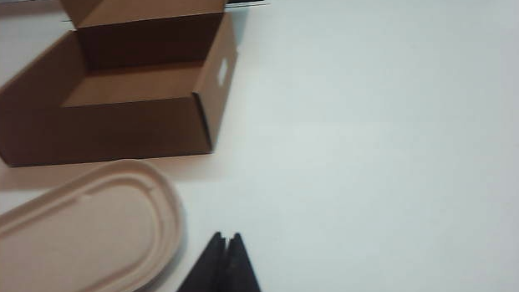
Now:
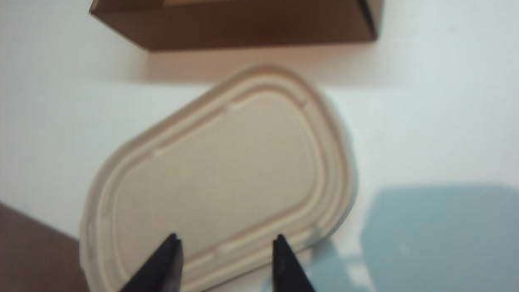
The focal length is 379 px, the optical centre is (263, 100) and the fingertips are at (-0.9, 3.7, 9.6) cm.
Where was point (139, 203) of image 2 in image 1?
out of view
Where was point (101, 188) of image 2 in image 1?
out of view
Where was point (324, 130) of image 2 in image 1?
[165, 204]
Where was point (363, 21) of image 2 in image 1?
[201, 128]
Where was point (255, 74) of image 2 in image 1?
[111, 171]
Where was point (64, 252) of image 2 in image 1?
out of view
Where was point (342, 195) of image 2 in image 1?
[170, 252]
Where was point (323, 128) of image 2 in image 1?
[163, 203]
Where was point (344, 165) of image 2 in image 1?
[176, 229]
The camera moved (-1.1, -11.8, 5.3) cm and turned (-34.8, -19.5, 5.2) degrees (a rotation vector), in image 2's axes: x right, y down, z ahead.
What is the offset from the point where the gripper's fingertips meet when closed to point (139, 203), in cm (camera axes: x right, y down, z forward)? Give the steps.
Same point in image 1: out of view, so can't triangulate
Estimated depth ≈ 27.5 cm
Right of the camera = (x - centre x) · depth / focal length = (139 - 263) · 27.5 / 379 = -9.0 cm
Down from the camera = (y - centre y) · depth / focal length = (203 - 100) · 27.5 / 379 = 7.5 cm
Offset = (right, down, depth) - fingertips = (-9.0, 7.5, 27.5) - (-0.9, 3.7, 9.6) = (-8.1, 3.8, 17.9) cm
Between the fingers? no
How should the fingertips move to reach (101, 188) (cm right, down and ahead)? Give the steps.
Same point in image 1: out of view, so can't triangulate
Estimated depth ≈ 29.3 cm
Right of the camera = (x - centre x) · depth / focal length = (101 - 263) · 29.3 / 379 = -12.5 cm
Down from the camera = (y - centre y) · depth / focal length = (188 - 100) · 29.3 / 379 = 6.8 cm
Offset = (right, down, depth) - fingertips = (-12.5, 6.8, 29.3) - (-0.9, 3.7, 9.6) = (-11.6, 3.1, 19.7) cm
Between the fingers? no
